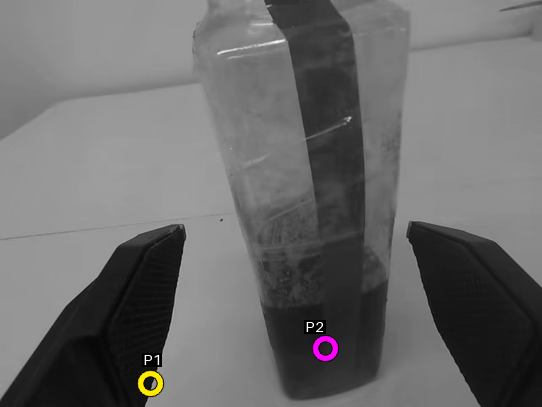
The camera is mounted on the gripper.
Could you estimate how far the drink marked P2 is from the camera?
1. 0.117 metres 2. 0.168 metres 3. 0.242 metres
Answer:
1
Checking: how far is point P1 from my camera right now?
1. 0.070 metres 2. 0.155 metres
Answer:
1
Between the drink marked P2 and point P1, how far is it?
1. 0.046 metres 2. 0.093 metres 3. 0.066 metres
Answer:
3
